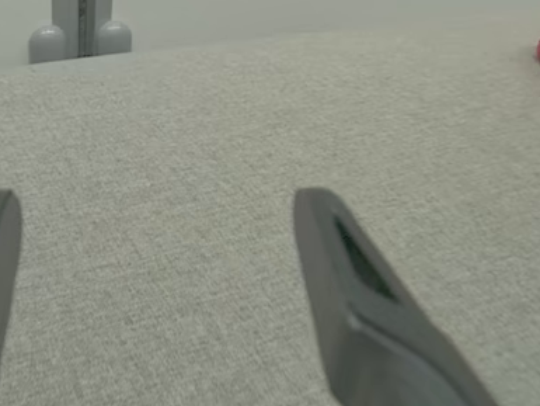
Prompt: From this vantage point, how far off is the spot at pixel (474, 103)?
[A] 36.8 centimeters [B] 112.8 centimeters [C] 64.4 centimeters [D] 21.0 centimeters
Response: [A] 36.8 centimeters

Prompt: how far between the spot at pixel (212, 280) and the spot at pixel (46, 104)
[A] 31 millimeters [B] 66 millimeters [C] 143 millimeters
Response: [C] 143 millimeters

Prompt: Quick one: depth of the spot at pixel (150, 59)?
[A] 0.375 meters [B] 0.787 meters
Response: [A] 0.375 meters

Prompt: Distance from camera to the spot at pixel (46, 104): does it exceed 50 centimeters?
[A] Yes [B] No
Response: [B] No

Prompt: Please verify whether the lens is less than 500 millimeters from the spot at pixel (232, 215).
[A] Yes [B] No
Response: [A] Yes

